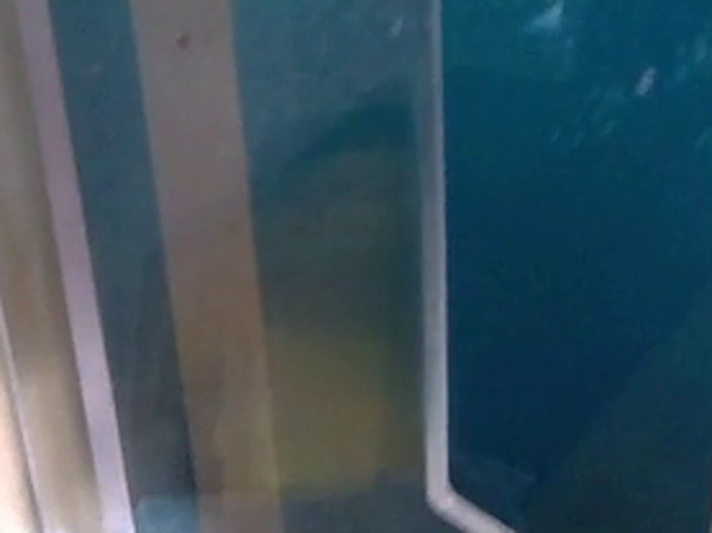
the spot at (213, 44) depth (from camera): 8.3 cm
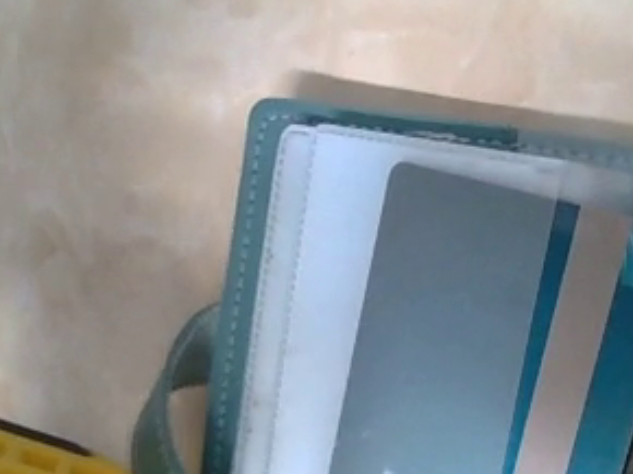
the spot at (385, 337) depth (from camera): 15.3 cm
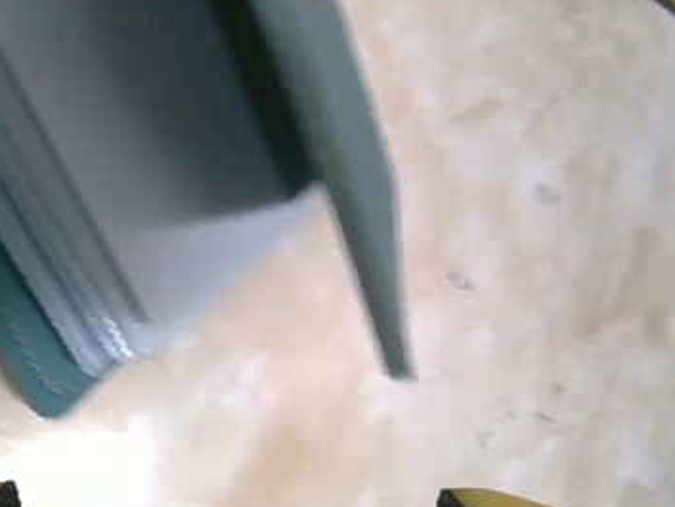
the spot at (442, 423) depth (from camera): 21.8 cm
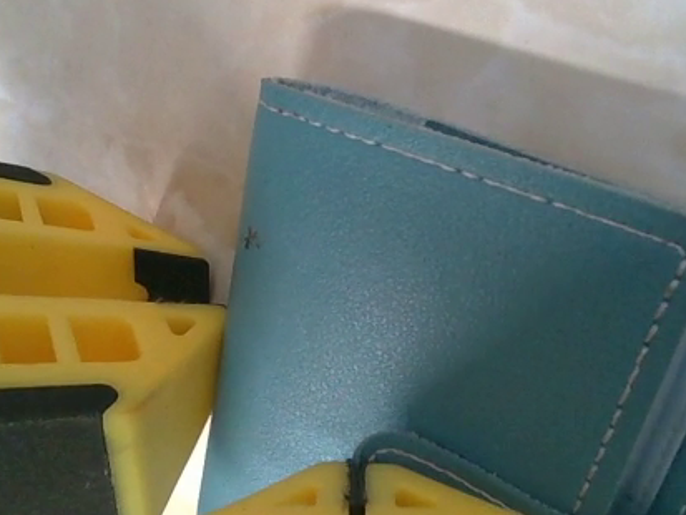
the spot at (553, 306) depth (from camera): 7.9 cm
